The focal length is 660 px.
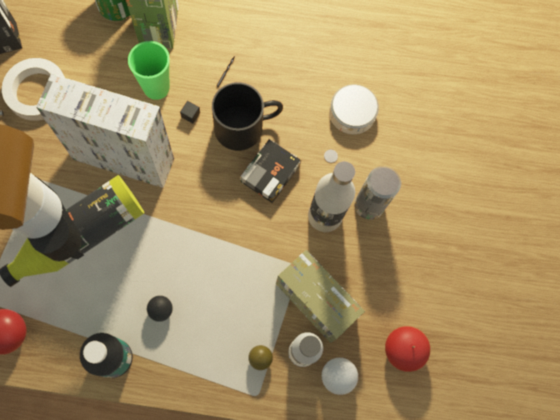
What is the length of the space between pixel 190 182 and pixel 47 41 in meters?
0.39

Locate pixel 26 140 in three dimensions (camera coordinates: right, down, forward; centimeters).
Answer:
(-27.0, -7.4, 69.6)

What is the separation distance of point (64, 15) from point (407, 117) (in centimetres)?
66.7

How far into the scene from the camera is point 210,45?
4.055 feet

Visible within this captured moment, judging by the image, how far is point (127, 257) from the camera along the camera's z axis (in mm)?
1118

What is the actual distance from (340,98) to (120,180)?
0.46 meters

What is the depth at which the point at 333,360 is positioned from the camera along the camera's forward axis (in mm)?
1050

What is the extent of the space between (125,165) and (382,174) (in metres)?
0.42

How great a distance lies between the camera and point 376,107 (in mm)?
1180

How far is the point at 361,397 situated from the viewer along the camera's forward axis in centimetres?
107.6

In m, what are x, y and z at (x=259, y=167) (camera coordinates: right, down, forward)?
(-0.035, -0.073, 1.144)

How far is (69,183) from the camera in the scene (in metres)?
1.15

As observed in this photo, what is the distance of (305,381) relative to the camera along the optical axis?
107.8cm

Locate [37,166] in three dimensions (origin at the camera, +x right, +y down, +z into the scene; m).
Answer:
(-0.428, -0.077, 1.154)

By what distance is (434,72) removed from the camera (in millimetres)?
1244

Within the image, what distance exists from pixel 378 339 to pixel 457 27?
60.9 cm

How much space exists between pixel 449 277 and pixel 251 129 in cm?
41.8

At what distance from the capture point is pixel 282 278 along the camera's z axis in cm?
104.2
